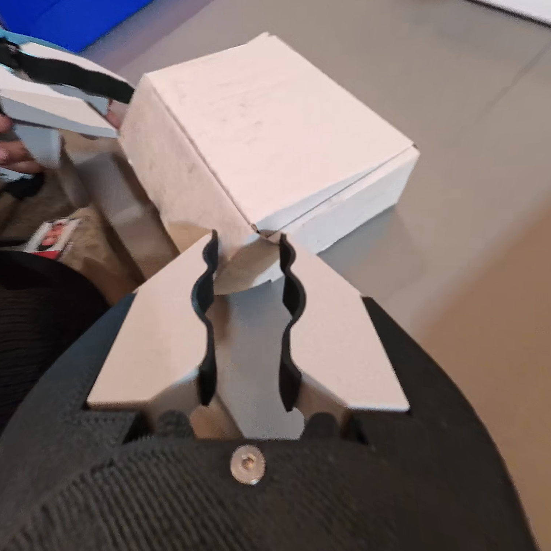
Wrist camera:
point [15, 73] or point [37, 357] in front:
Point [37, 357].
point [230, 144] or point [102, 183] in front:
Point [230, 144].
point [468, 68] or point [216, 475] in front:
Point [216, 475].
